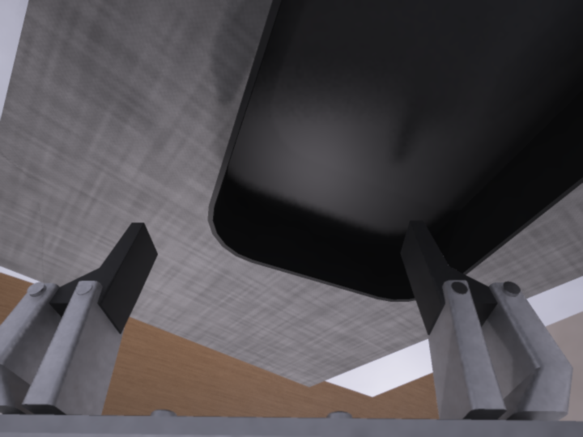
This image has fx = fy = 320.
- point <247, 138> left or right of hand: Left.
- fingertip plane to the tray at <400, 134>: 3.6 cm.
